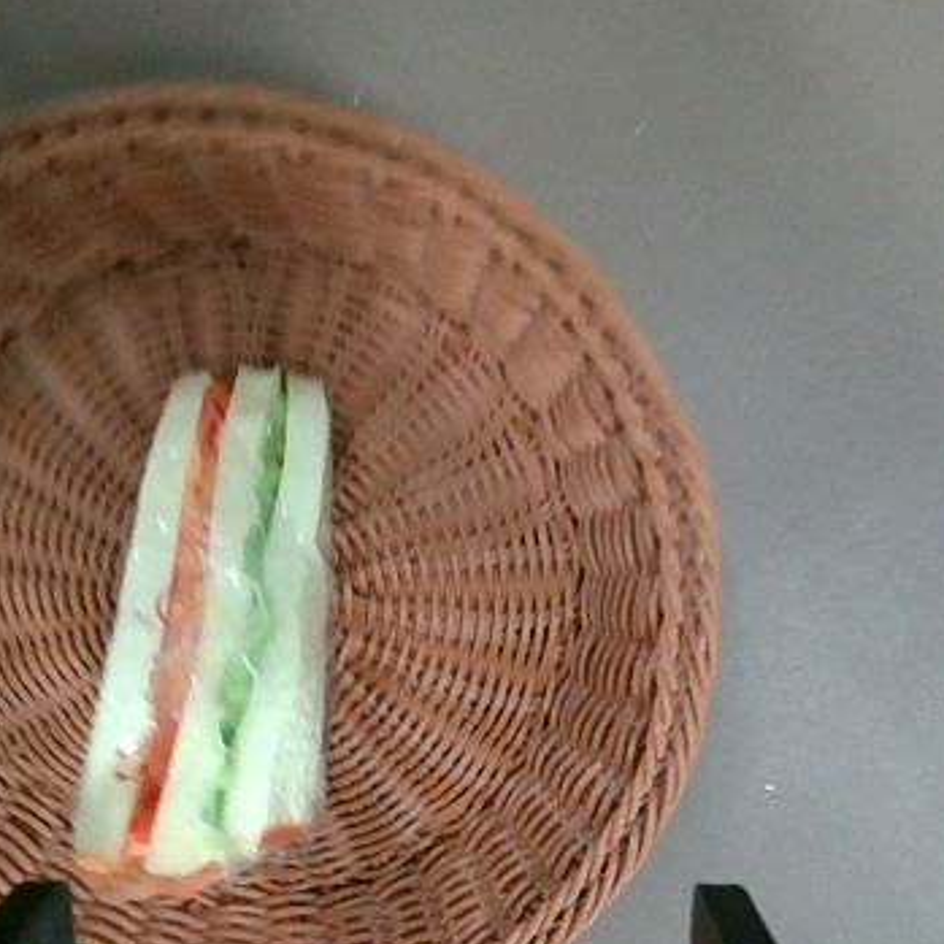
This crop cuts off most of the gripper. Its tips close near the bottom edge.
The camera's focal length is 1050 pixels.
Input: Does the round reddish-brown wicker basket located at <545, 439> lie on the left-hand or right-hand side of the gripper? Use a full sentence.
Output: The round reddish-brown wicker basket located at <545, 439> is positioned to the gripper's right.
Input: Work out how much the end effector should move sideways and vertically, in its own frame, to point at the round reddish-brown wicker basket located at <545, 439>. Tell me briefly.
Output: Go 3.7 centimetres right and 6.2 centimetres up.
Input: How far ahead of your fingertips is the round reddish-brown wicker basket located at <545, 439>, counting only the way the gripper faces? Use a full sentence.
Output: Only counting the approach direction, the round reddish-brown wicker basket located at <545, 439> is forward of the fingertip plane by 18.3 centimetres.
